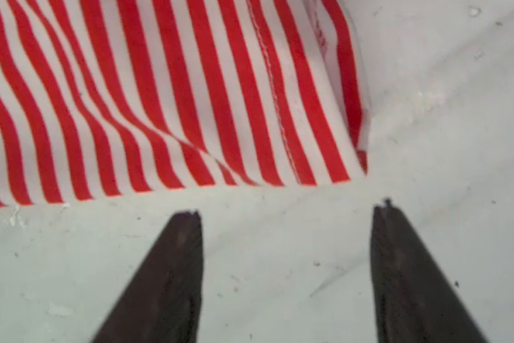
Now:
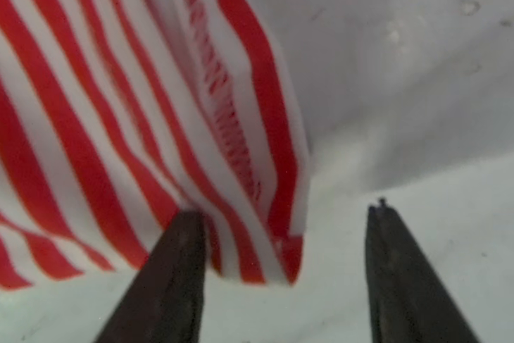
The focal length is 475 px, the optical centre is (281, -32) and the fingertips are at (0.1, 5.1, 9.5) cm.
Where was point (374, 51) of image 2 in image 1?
[413, 38]
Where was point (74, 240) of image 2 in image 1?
[210, 157]
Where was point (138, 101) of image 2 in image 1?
[269, 56]
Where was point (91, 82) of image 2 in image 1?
[239, 45]
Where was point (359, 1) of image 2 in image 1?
[404, 4]
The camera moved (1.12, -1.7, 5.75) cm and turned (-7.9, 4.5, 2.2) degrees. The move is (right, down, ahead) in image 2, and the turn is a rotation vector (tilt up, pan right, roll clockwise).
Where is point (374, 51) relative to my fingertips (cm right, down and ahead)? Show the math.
Same point in image 1: (413, 38)
Lens distortion: small
With the camera's turn undone = (413, 38) rotated by (7.9, -4.5, -2.2) degrees = (374, -33)
Disparity in y = -33 − 51 = -84 px
Pixels from centre = -33 − (-32) = -1 px
Depth = (focal length × move down − pixels from centre × move ahead) ÷ disparity = (475 × (-1.7) − (-1) × 5.75) ÷ (-84) = (-807.5 − (-5.75)) ÷ (-84) = -801.75 ÷ (-84) = 9.5 cm
Right of the camera = (x − centre x) × depth ÷ focal length = (374 − 281) × 9.5 ÷ 475 = 1.9 cm
Down from the camera = (y − centre y) × depth ÷ focal length = (51 − (-32)) × 9.5 ÷ 475 = 1.7 cm
From the fingertips = (right, down, depth) − fingertips = (1.9, 1.7, 9.5) − (0.1, 5.1, 9.5) = (1.8, -3.4, 0.0) cm
Would the fingertips close on that exact spot? no
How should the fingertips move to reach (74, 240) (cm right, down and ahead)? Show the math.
Same point in image 1: (210, 157)
Lens distortion: small
With the camera's turn undone = (210, 157) rotated by (7.9, -4.5, -2.2) degrees = (181, 90)
Disparity in y = 90 − 240 = -150 px
Pixels from centre = 90 − (-32) = 122 px
Depth = (focal length × move down − pixels from centre × move ahead) ÷ disparity = (475 × (-1.7) − 122 × 5.75) ÷ (-150) = (-807.5 − 701.5) ÷ (-150) = -1509 ÷ (-150) = 10.1 cm
Right of the camera ≈ -4.4 cm
Down from the camera ≈ 5.4 cm
From the fingertips = (right, down, depth) − fingertips = (-4.4, 5.4, 10.1) − (0.1, 5.1, 9.5) = (-4.5, 0.3, 0.6) cm
Would the fingertips close on that exact spot? maybe
